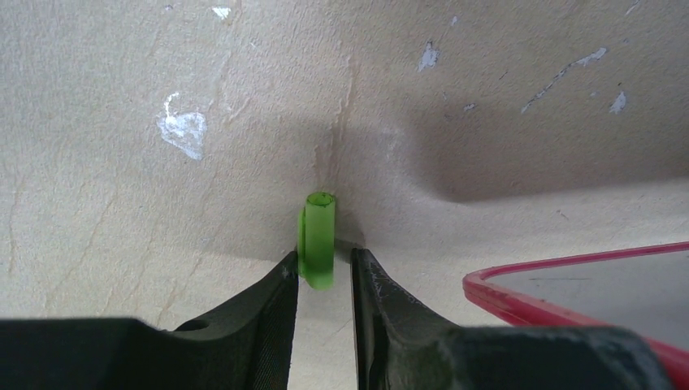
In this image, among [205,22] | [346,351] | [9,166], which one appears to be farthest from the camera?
[346,351]

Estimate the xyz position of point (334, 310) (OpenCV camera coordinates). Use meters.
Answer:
(-0.007, 0.054, 0.168)

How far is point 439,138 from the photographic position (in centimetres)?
12.5

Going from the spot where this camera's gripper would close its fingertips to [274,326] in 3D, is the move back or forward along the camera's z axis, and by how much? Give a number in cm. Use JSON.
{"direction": "back", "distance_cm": 6.0}

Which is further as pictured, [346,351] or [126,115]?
[346,351]

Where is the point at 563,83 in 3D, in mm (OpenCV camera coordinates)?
(72, -39, 116)

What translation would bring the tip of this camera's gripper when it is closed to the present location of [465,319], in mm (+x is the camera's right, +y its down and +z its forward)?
(66, 36, 28)

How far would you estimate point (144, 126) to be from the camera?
118 mm

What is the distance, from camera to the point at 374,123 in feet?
0.396

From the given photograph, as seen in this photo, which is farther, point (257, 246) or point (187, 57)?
point (257, 246)

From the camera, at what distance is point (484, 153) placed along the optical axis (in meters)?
0.128

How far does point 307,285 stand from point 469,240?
7.4 centimetres

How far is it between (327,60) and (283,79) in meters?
0.015

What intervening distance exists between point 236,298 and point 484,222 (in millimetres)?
102

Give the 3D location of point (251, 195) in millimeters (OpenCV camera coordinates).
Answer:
(-38, -1, 133)

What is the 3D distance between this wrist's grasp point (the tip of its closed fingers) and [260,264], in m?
0.031

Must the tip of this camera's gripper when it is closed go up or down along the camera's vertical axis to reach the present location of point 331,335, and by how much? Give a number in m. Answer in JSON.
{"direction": "down", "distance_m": 0.045}

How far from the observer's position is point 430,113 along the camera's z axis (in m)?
0.120

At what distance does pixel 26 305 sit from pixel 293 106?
157mm

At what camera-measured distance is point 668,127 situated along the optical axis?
126 mm

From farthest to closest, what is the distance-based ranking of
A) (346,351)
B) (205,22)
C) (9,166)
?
(346,351), (9,166), (205,22)

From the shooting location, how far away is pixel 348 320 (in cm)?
17.2

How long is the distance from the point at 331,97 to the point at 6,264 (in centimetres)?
15.4

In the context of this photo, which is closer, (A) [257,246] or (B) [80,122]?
(B) [80,122]

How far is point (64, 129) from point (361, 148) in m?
0.102

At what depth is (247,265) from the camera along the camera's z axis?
0.497 feet

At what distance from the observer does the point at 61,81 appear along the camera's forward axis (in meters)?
0.109
